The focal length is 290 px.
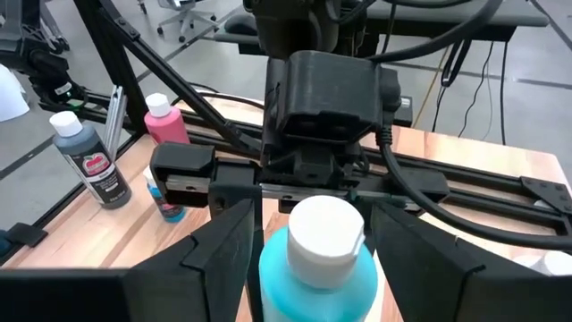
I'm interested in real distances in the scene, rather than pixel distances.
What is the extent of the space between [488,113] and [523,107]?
30.1 centimetres

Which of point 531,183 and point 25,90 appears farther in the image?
point 25,90

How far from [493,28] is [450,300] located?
0.824 meters

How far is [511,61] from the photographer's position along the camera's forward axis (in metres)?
2.635

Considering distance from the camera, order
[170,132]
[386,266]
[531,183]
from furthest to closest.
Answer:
[531,183] > [170,132] > [386,266]

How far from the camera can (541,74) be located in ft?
8.044

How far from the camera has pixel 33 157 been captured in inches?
69.58

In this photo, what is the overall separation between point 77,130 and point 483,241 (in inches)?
22.47

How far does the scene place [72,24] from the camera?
3.256 metres

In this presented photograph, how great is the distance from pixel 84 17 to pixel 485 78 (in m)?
2.854

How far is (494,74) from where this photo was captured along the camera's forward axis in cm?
246.4

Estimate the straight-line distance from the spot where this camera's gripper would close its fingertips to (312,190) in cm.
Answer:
8.0

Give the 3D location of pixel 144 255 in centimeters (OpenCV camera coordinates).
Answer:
(-19.8, 12.9, 40.2)

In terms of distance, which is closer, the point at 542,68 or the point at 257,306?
the point at 257,306

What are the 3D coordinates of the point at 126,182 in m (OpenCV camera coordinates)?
(-0.260, 0.033, 0.470)

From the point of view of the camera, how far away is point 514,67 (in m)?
2.553

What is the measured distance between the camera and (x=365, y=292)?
0.112 m

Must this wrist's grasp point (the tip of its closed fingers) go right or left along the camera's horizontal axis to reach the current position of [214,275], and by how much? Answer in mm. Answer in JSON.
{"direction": "left", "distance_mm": 27}

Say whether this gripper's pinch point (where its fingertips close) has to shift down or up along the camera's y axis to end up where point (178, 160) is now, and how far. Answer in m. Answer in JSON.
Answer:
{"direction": "up", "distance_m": 0.020}

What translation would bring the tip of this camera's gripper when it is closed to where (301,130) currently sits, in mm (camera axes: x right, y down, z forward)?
(-3, -36, 46)

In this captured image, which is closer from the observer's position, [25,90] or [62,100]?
[62,100]

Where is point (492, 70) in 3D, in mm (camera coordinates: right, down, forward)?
(1801, -810, 2529)

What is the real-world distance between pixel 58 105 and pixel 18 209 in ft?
4.192

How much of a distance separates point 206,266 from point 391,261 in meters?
0.057

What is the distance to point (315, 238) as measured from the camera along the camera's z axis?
0.322 ft

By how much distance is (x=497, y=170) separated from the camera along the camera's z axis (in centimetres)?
49.9

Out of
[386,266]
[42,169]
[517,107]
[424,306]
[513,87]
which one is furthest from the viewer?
[513,87]
